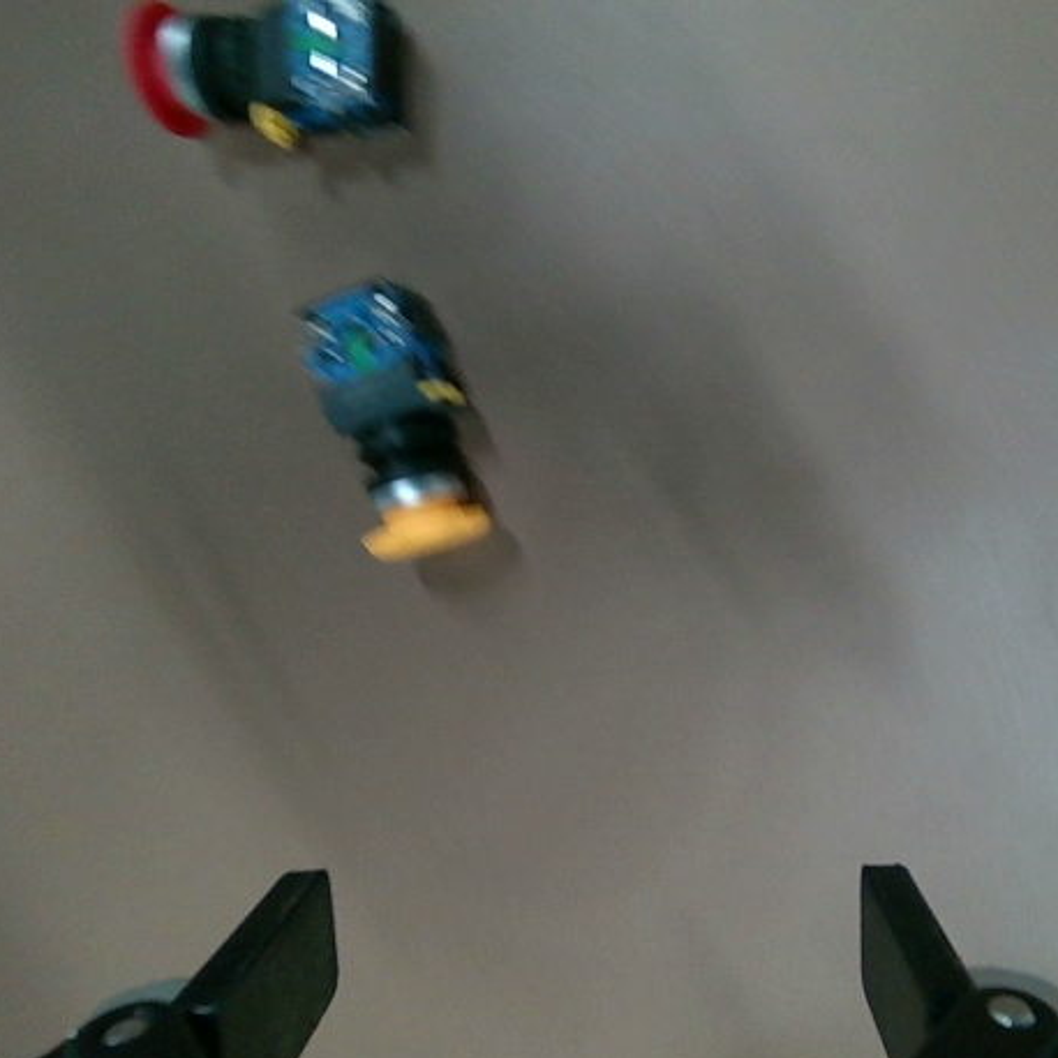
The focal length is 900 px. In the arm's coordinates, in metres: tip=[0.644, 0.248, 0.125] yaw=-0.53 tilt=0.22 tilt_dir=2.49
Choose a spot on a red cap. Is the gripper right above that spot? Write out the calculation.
Red cap: pixel (176, 116)
Spot straight below the gripper: (703, 709)
Error right in the image ≈ -0.161 m
Error up in the image ≈ 0.190 m
Image right, in the arm's axes = (cos(yaw), sin(yaw)) = (cos(-0.53), sin(-0.53)) = (0.863, -0.506)
Image up, in the arm's axes = (-sin(yaw), cos(yaw)) = (0.506, 0.863)
Move = error right × image right + error up × image up = -0.161 × (0.863, -0.506) + 0.190 × (0.506, 0.863) = (-0.043, 0.245) m
Target = tip + move = (0.644, 0.248) + (-0.043, 0.245) = (0.601, 0.493) m
Length of the move = √((-0.043)² + 0.245²) = 0.249 m
Lined up (within 0.02 m)? 0.249 ≥ 0.02, so no
